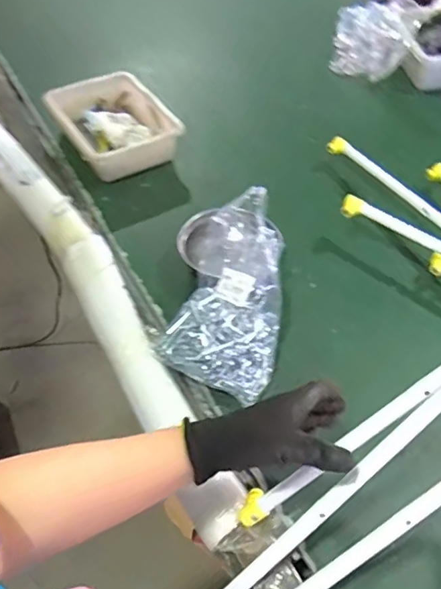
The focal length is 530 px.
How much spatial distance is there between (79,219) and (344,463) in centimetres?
61.0

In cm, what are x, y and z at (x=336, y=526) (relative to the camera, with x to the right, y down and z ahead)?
(13.1, 26.2, 60.0)

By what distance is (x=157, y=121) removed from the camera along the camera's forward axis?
1034mm

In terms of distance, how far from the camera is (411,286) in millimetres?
820

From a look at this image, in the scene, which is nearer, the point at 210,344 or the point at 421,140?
the point at 210,344

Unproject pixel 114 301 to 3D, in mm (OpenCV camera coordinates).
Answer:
(-151, 10, 763)

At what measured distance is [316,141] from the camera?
0.99 metres

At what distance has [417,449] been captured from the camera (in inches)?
23.73

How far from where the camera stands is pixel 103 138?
94.2cm

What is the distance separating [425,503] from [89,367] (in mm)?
1304

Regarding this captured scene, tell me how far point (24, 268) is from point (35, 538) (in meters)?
1.81

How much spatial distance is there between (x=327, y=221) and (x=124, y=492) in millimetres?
606

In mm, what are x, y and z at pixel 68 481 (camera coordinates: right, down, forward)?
(-114, 140, 401)

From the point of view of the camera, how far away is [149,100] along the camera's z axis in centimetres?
102.7

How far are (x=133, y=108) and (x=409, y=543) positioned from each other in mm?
876

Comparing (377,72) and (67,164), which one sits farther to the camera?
(377,72)

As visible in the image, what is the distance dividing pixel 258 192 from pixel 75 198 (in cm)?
34.8

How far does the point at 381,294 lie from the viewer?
0.82 metres

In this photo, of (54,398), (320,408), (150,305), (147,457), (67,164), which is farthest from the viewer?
(54,398)

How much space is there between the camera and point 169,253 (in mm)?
831

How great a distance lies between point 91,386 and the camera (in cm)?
163.4

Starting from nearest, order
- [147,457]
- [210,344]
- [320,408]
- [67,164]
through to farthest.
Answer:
[147,457] < [320,408] < [210,344] < [67,164]

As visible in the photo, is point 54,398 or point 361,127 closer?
point 361,127
